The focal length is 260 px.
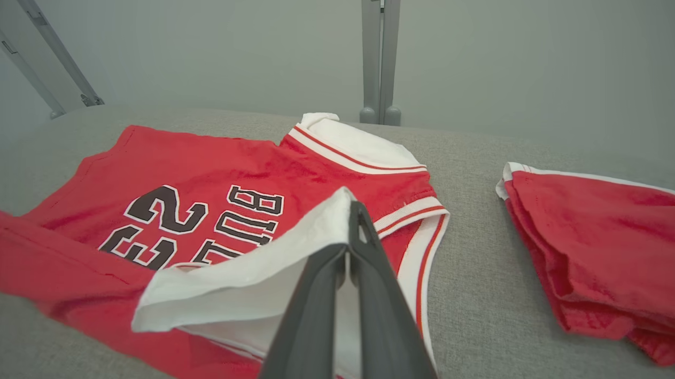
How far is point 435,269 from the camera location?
0.20 meters

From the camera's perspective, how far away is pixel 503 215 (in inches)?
9.28

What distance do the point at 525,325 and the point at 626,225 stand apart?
103 mm

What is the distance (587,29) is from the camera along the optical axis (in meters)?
0.43

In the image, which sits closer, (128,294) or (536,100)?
(128,294)

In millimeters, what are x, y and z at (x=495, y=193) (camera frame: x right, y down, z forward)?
(155, 4, 257)

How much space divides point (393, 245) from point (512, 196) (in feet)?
0.36

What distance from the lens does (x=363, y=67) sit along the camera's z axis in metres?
0.58

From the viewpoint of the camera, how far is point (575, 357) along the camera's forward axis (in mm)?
158

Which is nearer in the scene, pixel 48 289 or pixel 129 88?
pixel 48 289

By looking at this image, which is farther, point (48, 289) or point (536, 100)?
point (536, 100)

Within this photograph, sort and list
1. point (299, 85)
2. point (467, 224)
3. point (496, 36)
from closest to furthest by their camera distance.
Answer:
point (467, 224) < point (496, 36) < point (299, 85)

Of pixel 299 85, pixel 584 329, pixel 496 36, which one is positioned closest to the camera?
pixel 584 329

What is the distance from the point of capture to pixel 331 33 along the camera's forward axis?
54.1 centimetres

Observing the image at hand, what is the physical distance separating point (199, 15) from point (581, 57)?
0.76 meters

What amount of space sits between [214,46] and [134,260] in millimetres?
571

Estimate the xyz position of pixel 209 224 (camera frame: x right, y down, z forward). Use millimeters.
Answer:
(-116, 32, 238)

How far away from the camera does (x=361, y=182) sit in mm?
265

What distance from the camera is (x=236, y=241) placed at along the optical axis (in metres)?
0.22

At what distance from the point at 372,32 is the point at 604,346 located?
569 mm

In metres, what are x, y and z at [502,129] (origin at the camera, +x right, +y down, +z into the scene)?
(0.372, -0.135, 0.586)

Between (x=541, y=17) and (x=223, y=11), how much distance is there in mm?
612

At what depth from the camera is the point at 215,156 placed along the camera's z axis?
30.3 cm
